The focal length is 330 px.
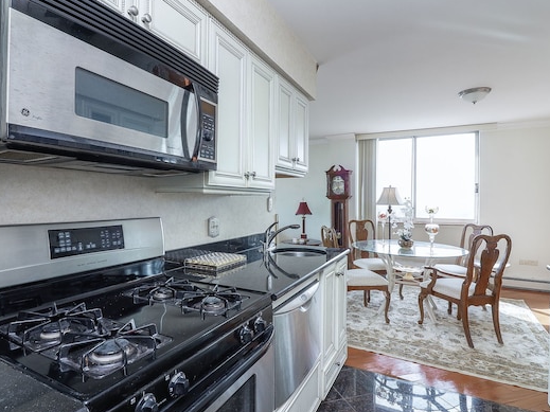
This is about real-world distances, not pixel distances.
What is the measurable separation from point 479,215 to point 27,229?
5.51 metres

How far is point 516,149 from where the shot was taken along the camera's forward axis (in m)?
4.78

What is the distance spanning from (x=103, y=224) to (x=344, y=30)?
1.96 m

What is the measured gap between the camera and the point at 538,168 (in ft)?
15.4

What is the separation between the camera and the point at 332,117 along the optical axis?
14.6ft

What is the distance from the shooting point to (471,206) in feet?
16.7

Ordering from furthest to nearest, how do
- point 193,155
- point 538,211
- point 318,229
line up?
point 318,229 > point 538,211 > point 193,155

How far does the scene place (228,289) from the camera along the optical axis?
1252 mm

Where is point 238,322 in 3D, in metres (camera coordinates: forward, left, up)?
(1.01, 0.11, -0.37)

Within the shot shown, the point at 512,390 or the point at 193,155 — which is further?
the point at 512,390

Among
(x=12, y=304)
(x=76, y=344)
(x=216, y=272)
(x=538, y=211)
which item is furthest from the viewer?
(x=538, y=211)

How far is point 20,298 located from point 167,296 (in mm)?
444

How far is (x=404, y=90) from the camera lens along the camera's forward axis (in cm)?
343

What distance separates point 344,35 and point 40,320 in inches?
92.8

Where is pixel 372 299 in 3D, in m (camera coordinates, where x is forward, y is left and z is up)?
(4.09, -1.21, -1.16)

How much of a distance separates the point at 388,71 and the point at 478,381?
8.23 feet

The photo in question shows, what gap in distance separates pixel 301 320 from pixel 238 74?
1258 mm

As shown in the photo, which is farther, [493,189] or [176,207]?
[493,189]

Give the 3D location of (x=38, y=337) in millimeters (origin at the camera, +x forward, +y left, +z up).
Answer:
(778, 590, -328)

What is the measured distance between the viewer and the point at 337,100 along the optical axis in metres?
3.71

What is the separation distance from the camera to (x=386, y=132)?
18.1 feet

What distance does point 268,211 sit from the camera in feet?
8.84

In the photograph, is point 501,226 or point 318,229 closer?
point 501,226
